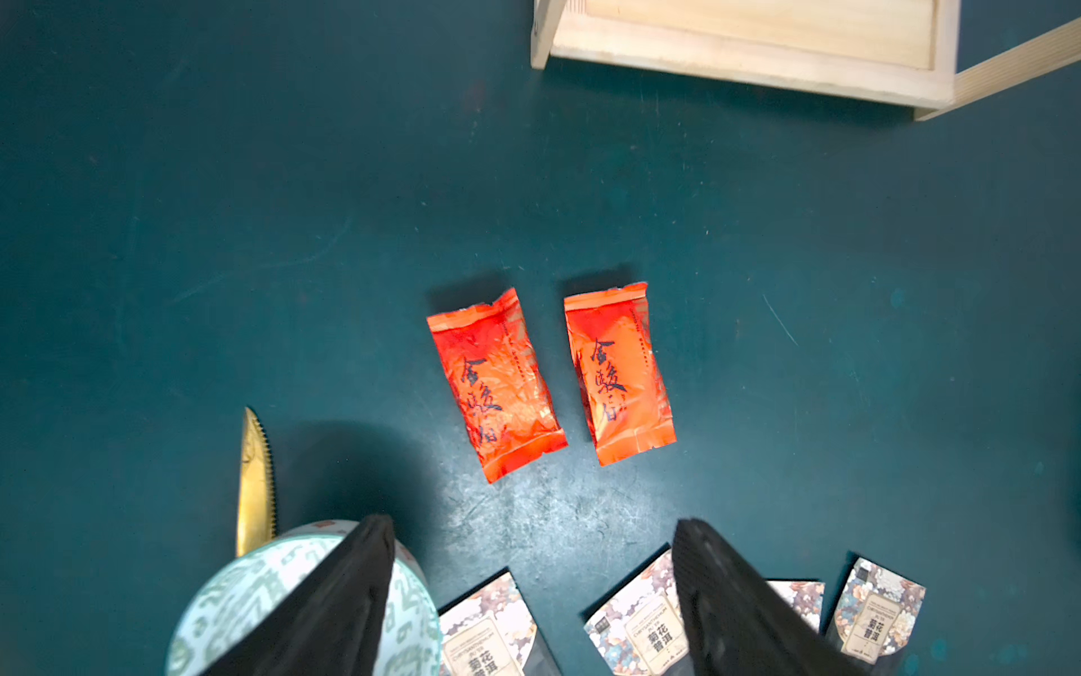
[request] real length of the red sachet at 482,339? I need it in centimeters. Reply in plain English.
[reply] Somewhere around 9.3 cm.
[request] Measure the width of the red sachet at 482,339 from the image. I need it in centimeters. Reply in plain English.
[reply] It measures about 4.9 cm.
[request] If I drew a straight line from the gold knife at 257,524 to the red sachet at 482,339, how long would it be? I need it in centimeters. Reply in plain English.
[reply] About 16.6 cm, straight-line.
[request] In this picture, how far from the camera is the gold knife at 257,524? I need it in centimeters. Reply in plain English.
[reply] Depth: 22.0 cm.
